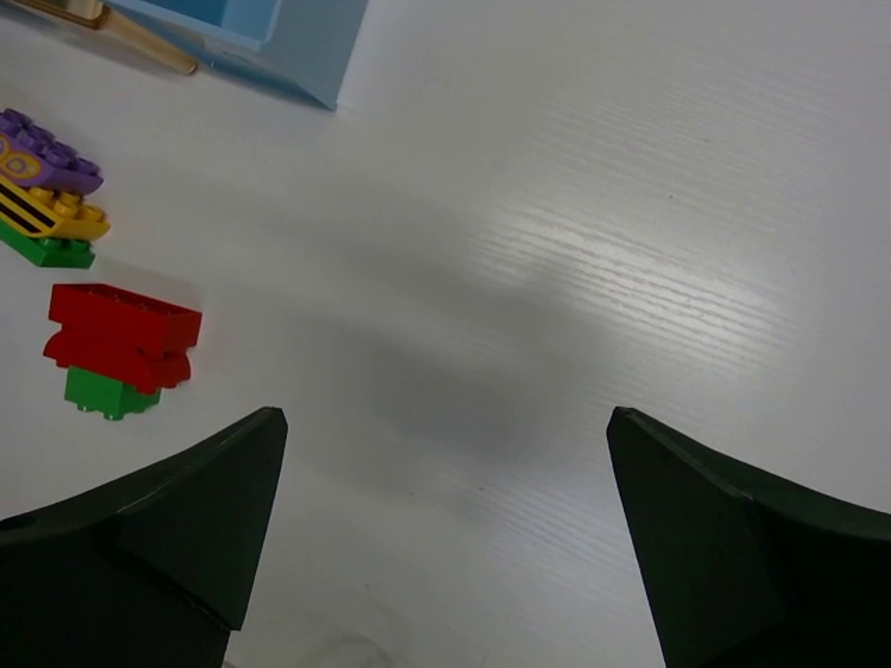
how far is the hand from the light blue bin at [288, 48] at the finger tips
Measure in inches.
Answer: 6 in.
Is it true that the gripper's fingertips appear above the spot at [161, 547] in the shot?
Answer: Yes.
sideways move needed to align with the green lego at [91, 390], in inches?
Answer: Left 7 in.
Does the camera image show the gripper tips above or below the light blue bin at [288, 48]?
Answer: Below.
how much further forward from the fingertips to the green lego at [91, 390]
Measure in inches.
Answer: 3 in.
